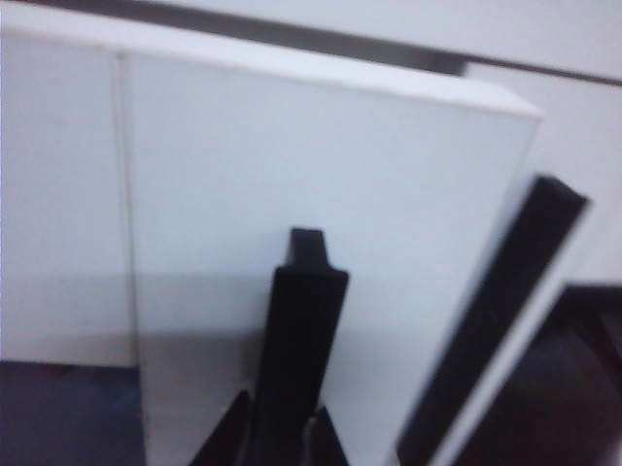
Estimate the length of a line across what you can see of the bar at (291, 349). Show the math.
Physical size ≈ 1.3 cm
Edges: (263, 344), (328, 357)
Size in pixels = √((328 - 263)² + (357 - 344)²) = 66 px
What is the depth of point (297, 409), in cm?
8.8
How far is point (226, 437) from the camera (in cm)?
7.9
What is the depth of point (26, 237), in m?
0.082
